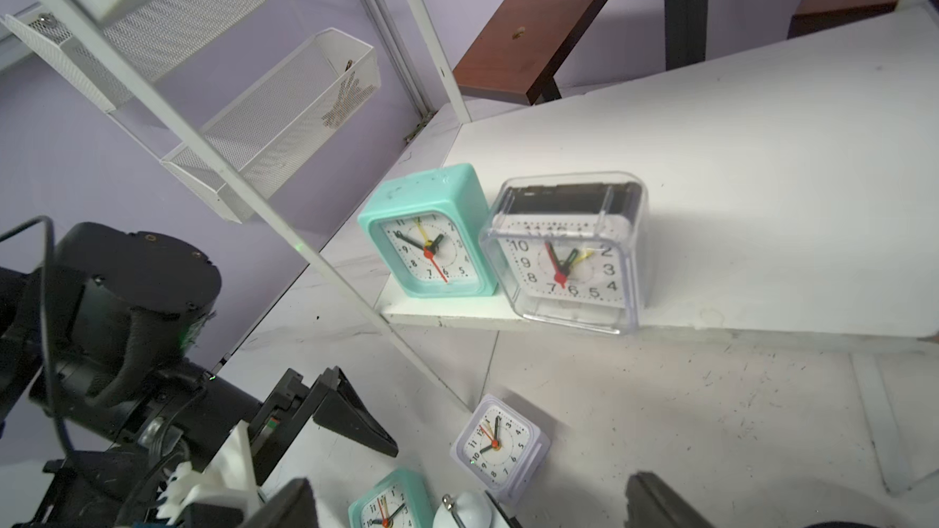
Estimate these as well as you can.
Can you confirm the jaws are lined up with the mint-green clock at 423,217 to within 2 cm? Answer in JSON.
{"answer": false}

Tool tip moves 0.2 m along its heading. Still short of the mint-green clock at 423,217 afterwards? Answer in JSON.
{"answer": false}

